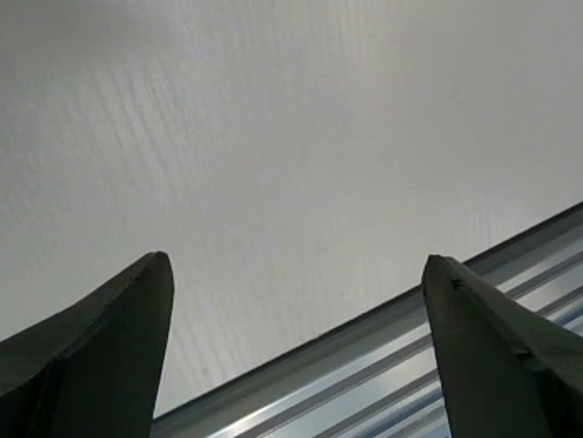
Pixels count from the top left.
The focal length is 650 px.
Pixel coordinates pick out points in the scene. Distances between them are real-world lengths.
How far off is point 550,263 from point 548,124?
9.5 centimeters.
Okay, point 548,124 versus point 362,60: which one's closer to the camera?
Point 362,60.
Find the depth of point 550,263.
37.7 centimeters.
Range to point 295,215?
27.2 centimeters.
